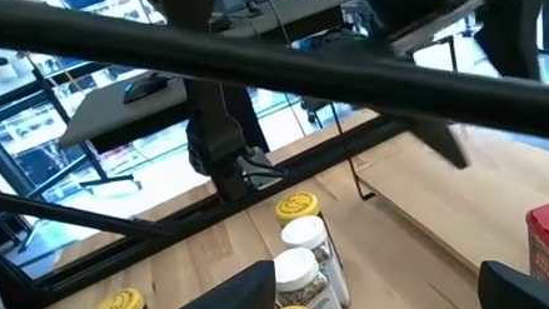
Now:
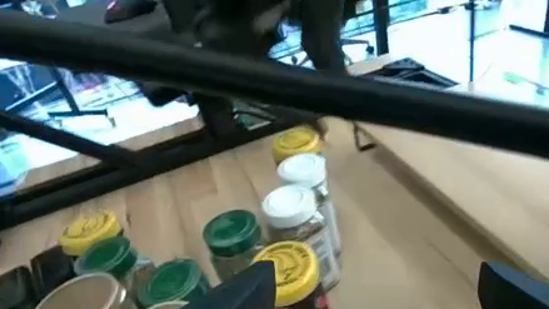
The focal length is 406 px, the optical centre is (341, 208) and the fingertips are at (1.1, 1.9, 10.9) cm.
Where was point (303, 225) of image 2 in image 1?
[307, 286]
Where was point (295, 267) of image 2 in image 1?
out of view
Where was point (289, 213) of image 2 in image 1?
[293, 276]
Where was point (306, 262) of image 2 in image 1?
out of view
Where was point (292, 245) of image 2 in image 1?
out of view
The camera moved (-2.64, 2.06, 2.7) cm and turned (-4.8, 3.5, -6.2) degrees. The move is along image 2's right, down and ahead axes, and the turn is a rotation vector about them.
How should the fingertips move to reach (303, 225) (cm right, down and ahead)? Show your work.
Same point in image 1: (307, 286)
Lens distortion: small
Without the rotation = (307, 286) rotated by (4.8, -3.5, 6.2) degrees = (276, 246)
Shift in x = 276 - 303 = -27 px
Pixels from centre = 276 - 341 = -65 px
Depth = (focal length * move right - pixels from centre * move ahead) / shift = (406 * (-2.64) - (-65) * 2.7) / (-27) = (-1071.84 - (-175.5)) / (-27) = -896.34 / (-27) = 33.2 cm
Right of the camera = (x - centre x) * depth / focal length = (303 - 341) * 33.2 / 406 = -3.1 cm
Down from the camera = (y - centre y) * depth / focal length = (225 - 208) * 33.2 / 406 = 1.4 cm
Offset = (right, down, depth) - fingertips = (-3.1, 1.4, 33.2) - (1.1, 1.9, 10.9) = (-4.2, -0.5, 22.3) cm
Would the fingertips close on that exact spot? no
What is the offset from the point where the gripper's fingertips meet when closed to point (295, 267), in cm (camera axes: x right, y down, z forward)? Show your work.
Same point in image 1: out of view, so can't triangulate
Depth by eye: about 27.1 cm
Right of the camera = (x - centre x) * depth / focal length = (295 - 341) * 27.1 / 406 = -3.1 cm
Down from the camera = (y - centre y) * depth / focal length = (267 - 208) * 27.1 / 406 = 3.9 cm
Offset = (right, down, depth) - fingertips = (-3.1, 3.9, 27.1) - (1.1, 1.9, 10.9) = (-4.2, 2.0, 16.2) cm
Would the fingertips close on that exact spot? no
